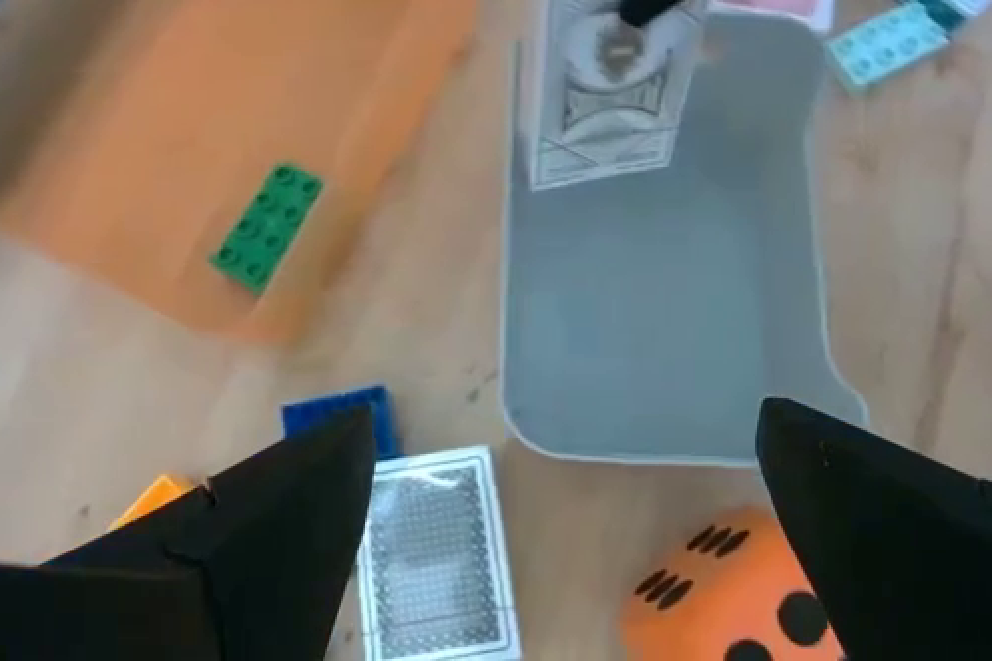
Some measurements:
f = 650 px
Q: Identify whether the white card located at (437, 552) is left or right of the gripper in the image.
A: Left.
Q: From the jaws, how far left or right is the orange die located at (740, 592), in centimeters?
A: Right by 7.1 centimeters.
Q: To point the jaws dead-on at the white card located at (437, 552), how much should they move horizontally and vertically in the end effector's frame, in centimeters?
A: Left by 4.0 centimeters and down by 14.0 centimeters.
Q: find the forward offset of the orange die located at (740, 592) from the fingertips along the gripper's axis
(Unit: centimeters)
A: About 7.8 centimeters.
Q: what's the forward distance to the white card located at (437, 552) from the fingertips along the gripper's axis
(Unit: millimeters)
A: About 131 millimeters.
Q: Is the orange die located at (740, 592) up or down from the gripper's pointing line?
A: Down.
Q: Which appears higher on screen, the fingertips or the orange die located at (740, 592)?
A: The fingertips.
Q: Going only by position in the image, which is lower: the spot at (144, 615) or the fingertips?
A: The spot at (144, 615).
